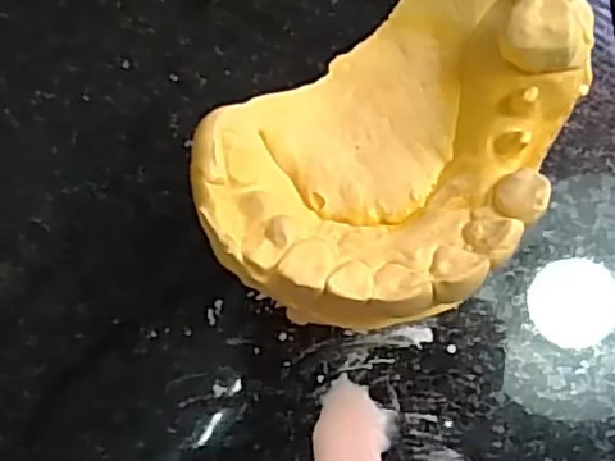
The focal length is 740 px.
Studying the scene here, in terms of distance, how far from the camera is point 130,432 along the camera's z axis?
0.135m

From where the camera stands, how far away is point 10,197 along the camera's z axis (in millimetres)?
142

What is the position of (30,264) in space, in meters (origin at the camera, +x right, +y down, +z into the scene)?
(-0.050, 0.006, 0.140)

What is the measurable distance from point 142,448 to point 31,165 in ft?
0.183

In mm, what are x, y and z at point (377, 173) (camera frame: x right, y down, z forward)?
(12, -10, 125)

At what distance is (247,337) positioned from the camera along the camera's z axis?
0.138 metres

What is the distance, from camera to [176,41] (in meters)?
0.148

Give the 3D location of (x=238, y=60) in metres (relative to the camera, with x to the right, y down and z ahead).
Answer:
(-0.013, -0.033, 0.148)

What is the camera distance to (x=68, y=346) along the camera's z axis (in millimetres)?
138

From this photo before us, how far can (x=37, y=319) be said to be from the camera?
13.8 cm

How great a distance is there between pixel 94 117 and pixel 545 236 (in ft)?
0.294

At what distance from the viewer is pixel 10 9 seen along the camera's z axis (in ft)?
0.486

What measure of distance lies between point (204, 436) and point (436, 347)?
0.150 feet

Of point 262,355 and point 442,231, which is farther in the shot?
point 262,355

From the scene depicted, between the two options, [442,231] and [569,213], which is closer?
[442,231]

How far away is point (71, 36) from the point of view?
0.148 m

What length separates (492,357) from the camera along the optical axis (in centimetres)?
13.8

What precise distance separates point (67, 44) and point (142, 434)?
0.075 meters

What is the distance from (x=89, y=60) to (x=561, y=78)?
3.45 inches

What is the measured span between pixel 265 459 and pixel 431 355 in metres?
0.036
